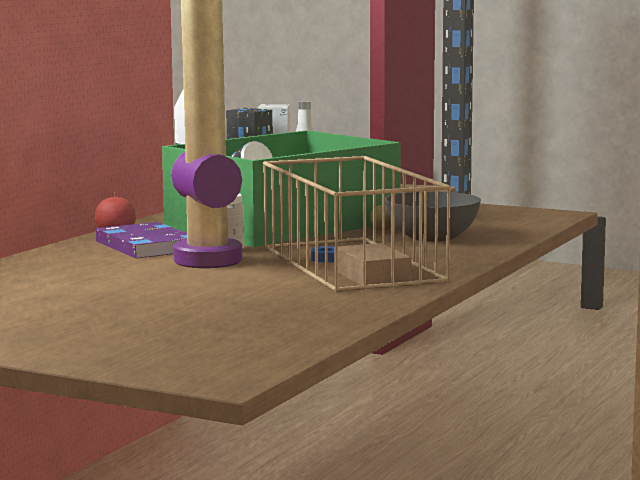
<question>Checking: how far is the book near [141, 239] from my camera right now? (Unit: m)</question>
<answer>2.79m</answer>
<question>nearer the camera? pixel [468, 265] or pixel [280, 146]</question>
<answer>Pixel [468, 265]</answer>
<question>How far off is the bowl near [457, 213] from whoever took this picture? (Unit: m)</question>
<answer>2.84m</answer>
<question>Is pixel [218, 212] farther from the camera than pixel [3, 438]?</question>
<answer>No</answer>
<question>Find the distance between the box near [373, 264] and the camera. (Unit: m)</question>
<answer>2.50m</answer>
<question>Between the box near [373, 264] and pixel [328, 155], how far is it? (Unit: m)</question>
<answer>0.49m</answer>
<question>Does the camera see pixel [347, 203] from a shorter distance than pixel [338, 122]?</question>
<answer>Yes</answer>
